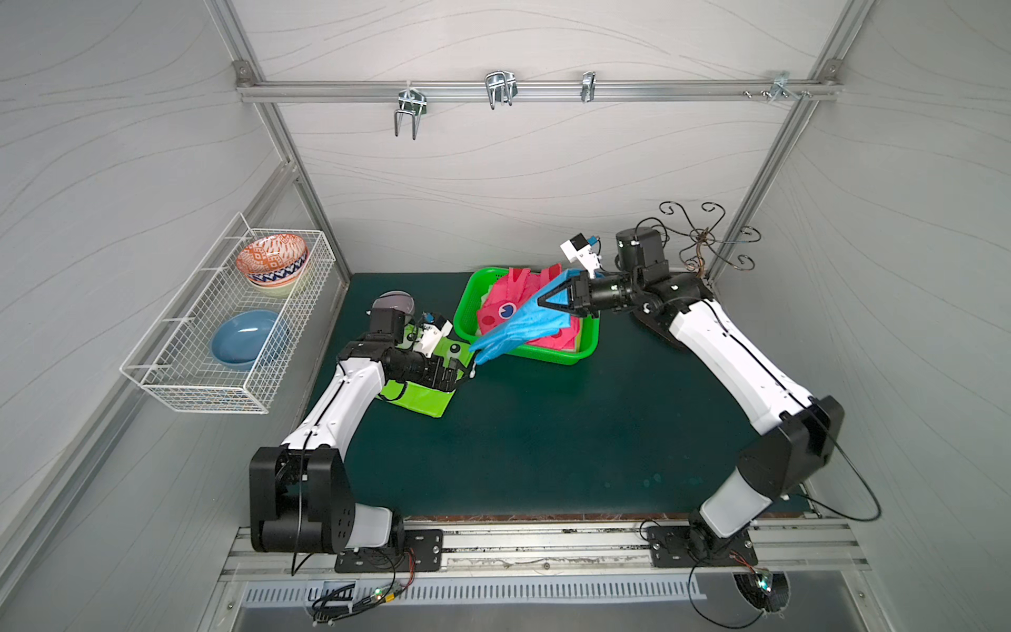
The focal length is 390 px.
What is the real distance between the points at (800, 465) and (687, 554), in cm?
41.2
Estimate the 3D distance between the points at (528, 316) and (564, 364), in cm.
36.2
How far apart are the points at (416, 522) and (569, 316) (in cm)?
53.2
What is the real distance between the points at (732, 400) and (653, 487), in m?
0.42
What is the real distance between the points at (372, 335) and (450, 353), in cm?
35.7
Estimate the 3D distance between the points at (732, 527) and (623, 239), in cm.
48.6
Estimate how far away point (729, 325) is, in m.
0.53
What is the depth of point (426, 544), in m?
0.76
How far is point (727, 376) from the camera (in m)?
0.51
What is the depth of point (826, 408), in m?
0.45
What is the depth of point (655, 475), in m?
0.84
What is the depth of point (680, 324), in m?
0.54
